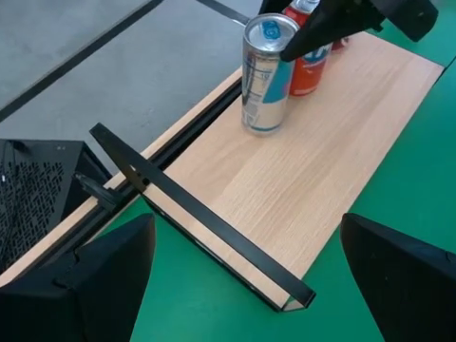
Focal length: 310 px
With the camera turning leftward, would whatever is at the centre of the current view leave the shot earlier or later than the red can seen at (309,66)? later
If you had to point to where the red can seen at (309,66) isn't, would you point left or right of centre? left
